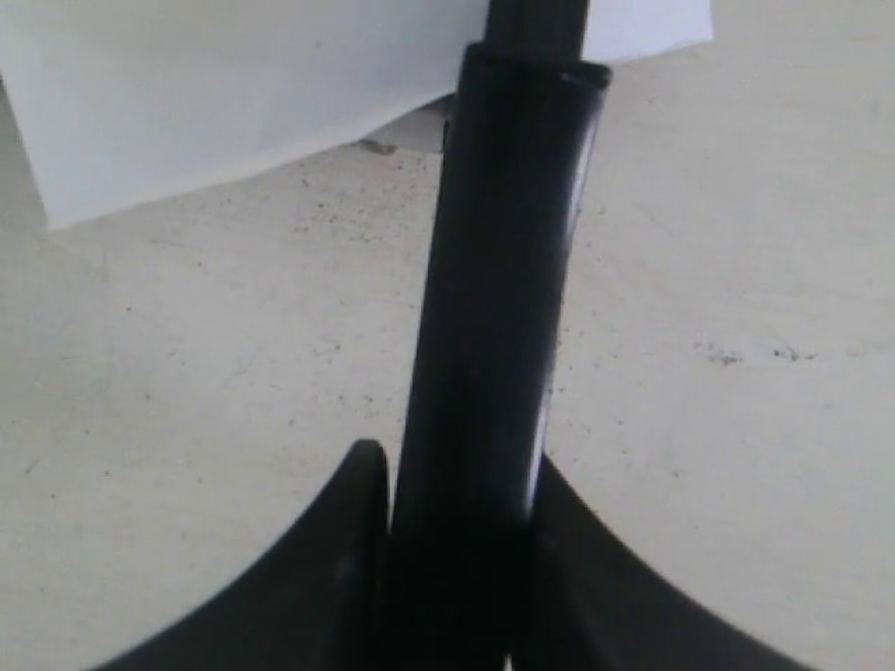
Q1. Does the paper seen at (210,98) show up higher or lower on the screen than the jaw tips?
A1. higher

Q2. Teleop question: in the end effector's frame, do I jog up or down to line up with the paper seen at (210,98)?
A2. up

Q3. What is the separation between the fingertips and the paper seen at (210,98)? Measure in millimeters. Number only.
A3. 80

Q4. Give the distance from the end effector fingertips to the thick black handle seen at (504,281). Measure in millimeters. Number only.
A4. 49

